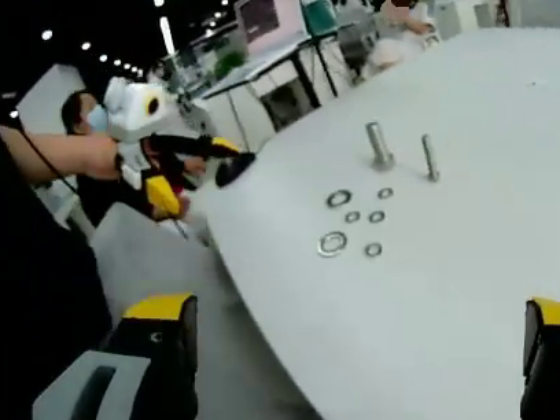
The camera sees the thinner small bolt seen at <430, 157> at a depth of 0.293 m.
The large bolt seen at <378, 144> has a depth from the camera of 0.358 m.
Between the spot at <115, 209> and the spot at <446, 394>, the lens is nearest to the spot at <446, 394>.
The spot at <434, 398> sits 0.144 m from the camera.
The depth of the spot at <482, 268> is 0.194 m.
Comparing the spot at <304, 246> with the spot at <419, 400>, the nearer to the camera is the spot at <419, 400>.
As the crow flies, the thinner small bolt seen at <430, 157> to the large bolt seen at <378, 144> is 0.081 m.
The distance from the spot at <446, 394> to the spot at <482, 268> is 0.110 m.
